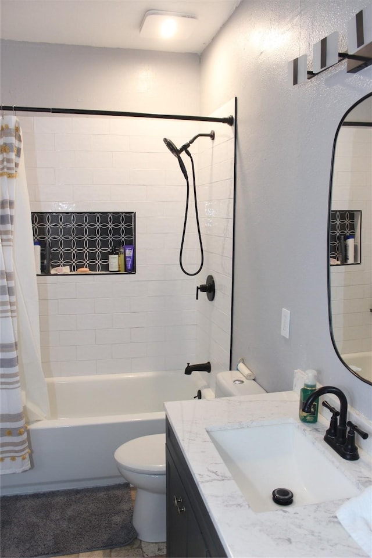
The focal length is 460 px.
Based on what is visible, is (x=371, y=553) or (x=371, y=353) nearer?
(x=371, y=553)

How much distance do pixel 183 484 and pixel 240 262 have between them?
131cm

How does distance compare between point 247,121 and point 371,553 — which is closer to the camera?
point 371,553

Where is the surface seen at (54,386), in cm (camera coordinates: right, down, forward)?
(-94, 77, 331)

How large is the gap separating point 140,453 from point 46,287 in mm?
1500

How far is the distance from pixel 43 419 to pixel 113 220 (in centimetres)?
148

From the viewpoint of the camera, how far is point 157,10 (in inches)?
103

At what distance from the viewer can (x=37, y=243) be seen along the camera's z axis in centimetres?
333

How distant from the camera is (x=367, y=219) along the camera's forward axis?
4.55 ft

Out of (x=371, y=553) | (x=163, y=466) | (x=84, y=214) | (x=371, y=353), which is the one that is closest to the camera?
(x=371, y=553)

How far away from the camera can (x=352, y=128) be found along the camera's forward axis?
1.44 meters

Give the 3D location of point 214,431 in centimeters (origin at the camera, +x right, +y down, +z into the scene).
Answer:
(9, 51, 154)

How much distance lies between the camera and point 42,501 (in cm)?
262

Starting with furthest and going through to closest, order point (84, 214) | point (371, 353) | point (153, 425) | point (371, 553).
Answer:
point (84, 214) > point (153, 425) > point (371, 353) > point (371, 553)

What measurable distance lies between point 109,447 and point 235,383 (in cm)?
94

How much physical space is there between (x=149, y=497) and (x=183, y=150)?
1920 mm

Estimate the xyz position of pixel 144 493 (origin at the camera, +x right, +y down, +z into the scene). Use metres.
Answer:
(-0.21, 1.07, 2.32)

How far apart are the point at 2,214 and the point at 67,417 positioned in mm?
1560

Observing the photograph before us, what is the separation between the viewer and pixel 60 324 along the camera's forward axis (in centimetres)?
335

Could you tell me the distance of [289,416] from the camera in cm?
162

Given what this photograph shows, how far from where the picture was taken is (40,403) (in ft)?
8.88

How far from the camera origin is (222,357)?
2.85 m
